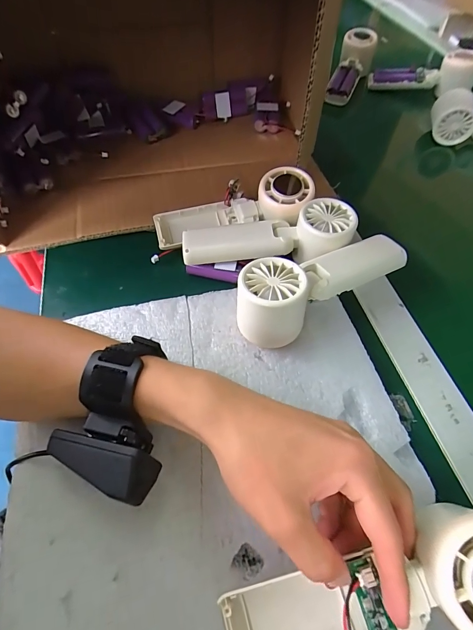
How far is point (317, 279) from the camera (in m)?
0.274
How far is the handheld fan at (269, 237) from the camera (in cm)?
33.9
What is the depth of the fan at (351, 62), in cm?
58.9
